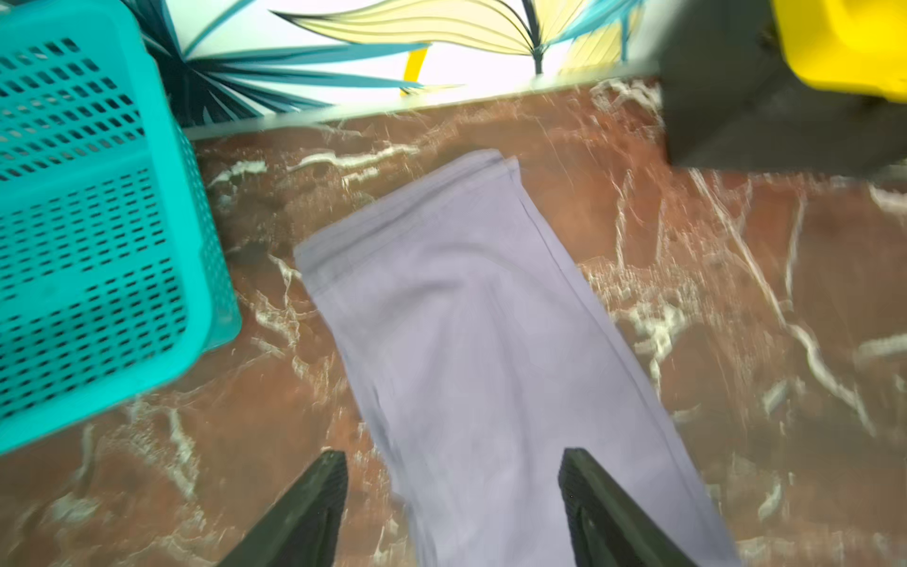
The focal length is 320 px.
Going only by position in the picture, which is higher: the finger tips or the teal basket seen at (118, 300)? The teal basket seen at (118, 300) is higher in the picture.
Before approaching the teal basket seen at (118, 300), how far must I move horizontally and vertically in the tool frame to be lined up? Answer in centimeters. You'd move 30.0 centimeters to the left and 5.5 centimeters down.
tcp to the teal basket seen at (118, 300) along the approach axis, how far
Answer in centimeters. Looks like 18.5 centimeters.
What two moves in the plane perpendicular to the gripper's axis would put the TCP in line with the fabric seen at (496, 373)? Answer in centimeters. To center the fabric seen at (496, 373) on the tool axis, the gripper moves 4.0 centimeters to the right and 11.2 centimeters down.
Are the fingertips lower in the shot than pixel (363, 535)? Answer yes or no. No.
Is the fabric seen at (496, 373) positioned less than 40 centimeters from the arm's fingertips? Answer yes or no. yes
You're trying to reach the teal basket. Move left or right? Going by the photo, left.
